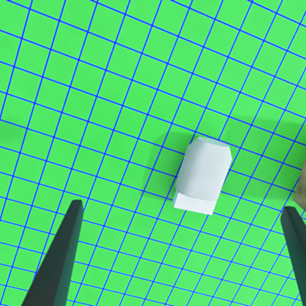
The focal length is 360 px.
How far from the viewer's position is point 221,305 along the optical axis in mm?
233

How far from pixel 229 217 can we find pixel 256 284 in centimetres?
5.3

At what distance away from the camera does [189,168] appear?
18.5cm

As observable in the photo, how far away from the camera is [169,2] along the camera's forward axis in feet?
0.56

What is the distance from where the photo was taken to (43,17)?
165 millimetres

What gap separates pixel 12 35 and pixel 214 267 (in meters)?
0.17

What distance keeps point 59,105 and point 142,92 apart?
4.2 centimetres

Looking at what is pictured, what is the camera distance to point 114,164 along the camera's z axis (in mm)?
193

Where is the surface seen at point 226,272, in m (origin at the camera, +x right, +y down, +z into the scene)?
(0.045, 0.074, 0.225)

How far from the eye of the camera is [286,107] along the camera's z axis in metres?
0.19

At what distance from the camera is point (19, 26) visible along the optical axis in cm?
16.5

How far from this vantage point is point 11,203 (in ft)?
0.63

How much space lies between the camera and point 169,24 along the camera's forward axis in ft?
0.57

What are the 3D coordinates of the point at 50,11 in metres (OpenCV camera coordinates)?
(-0.047, -0.065, 0.165)

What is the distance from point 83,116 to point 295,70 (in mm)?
111

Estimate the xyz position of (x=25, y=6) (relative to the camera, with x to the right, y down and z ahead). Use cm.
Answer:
(-5.7, -6.6, 16.3)
